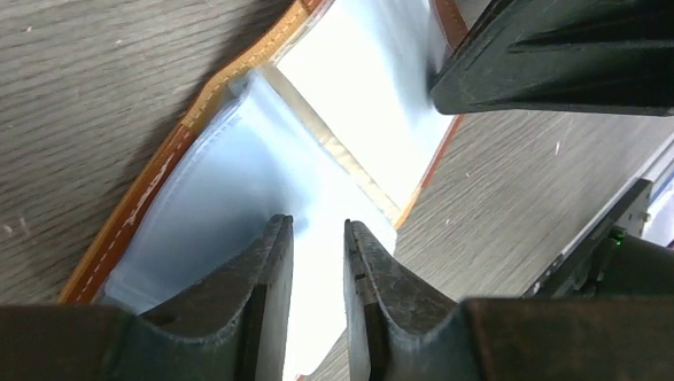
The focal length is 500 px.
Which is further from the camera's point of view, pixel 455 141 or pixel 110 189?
pixel 455 141

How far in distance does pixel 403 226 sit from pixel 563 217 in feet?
0.60

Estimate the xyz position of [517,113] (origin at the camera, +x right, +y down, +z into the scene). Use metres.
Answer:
(0.091, -0.039, 0.251)

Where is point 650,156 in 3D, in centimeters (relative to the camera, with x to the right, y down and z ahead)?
(28.8, -3.1, 46.0)

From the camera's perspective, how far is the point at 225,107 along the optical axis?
0.421 feet

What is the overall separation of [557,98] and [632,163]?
0.32 m

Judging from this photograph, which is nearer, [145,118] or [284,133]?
[145,118]

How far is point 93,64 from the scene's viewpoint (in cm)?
10.5

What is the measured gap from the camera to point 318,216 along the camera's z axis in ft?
0.54

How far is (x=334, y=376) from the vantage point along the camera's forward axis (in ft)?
0.69

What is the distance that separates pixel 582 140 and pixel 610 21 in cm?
20.4

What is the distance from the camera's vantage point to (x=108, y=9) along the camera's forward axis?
0.10 m

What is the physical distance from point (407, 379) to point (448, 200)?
183 millimetres

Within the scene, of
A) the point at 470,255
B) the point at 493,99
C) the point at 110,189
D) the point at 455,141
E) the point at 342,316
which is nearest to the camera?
the point at 110,189

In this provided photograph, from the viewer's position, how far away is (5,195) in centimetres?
10.1

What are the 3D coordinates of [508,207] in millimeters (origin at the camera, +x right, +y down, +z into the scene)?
(94, 9, 276)

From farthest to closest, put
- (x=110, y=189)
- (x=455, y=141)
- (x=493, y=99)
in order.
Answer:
(x=455, y=141)
(x=493, y=99)
(x=110, y=189)

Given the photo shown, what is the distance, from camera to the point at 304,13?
0.14 meters

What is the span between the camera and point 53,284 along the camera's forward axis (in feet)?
0.38

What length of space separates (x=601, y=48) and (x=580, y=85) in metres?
0.02

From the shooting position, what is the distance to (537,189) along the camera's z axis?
0.981 feet

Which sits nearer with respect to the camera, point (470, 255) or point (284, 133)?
point (284, 133)

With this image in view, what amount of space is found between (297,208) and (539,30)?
9.0 cm
